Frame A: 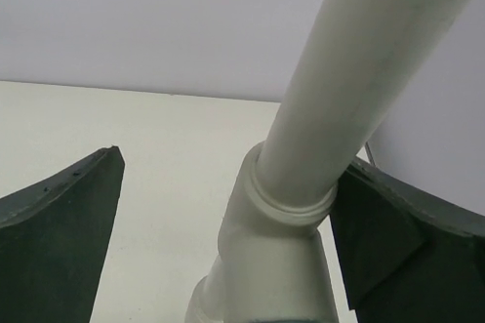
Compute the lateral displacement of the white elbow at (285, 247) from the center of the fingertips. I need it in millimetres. Centering the tool tip on the white elbow at (285, 247) calls for a sideways translation of 22 millimeters to the right.
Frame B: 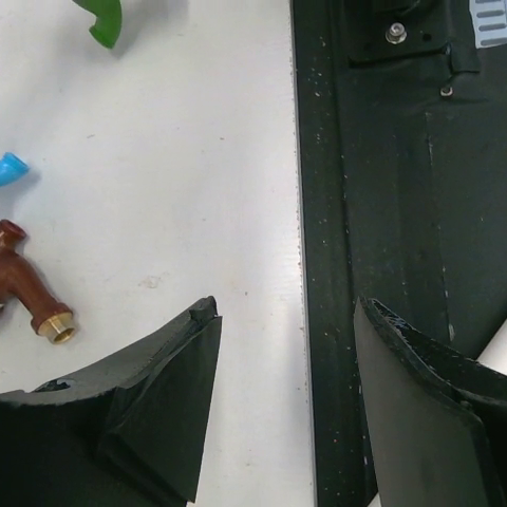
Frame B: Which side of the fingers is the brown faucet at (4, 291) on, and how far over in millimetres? The side offset from the fingertips to the brown faucet at (4, 291) works out to 211 millimeters to the left.
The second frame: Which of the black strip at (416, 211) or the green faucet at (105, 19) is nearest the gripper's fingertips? Of the black strip at (416, 211) and the green faucet at (105, 19), the one closer to the gripper's fingertips is the black strip.
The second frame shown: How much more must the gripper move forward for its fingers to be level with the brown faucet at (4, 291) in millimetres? Looking down the gripper's axis, the fingertips are behind the brown faucet at (4, 291) by 92 millimeters.
